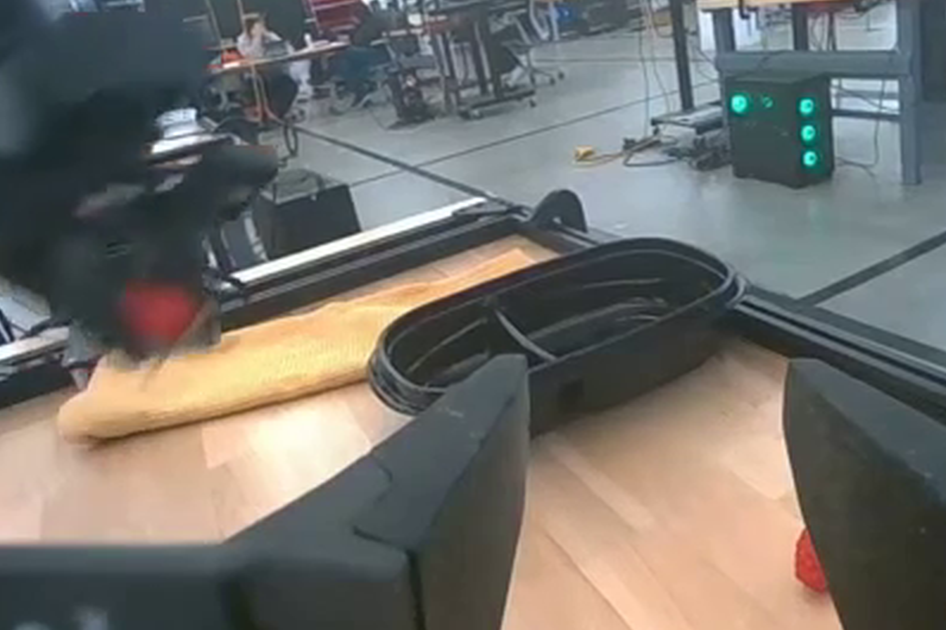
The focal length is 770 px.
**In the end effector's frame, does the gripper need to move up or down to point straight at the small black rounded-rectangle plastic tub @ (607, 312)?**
down

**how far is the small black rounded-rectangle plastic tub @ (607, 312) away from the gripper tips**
44.6 cm

